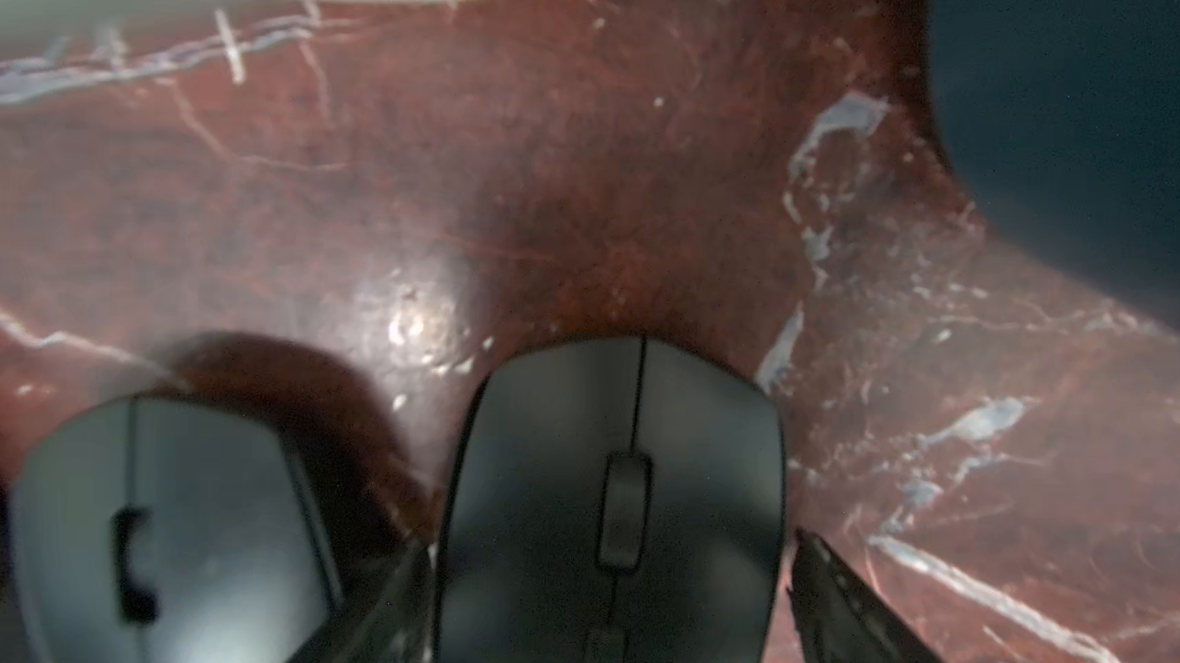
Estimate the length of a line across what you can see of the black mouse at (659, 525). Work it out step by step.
True size ≈ 5.5 cm
Edges: (444, 525), (783, 525)
Apparent size = 783 − 444 = 339 px
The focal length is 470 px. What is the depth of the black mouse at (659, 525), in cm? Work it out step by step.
Depth = focal length × true size ÷ apparent size = 470 × 5.5 ÷ 339 = 7.6 cm
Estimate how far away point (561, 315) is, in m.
0.085
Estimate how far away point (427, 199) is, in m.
0.079
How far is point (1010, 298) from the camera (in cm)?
8.3
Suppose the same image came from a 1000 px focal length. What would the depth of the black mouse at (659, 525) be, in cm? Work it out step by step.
Depth = focal length × true size ÷ apparent size = 1000 × 5.5 ÷ 339 = 16.2 cm
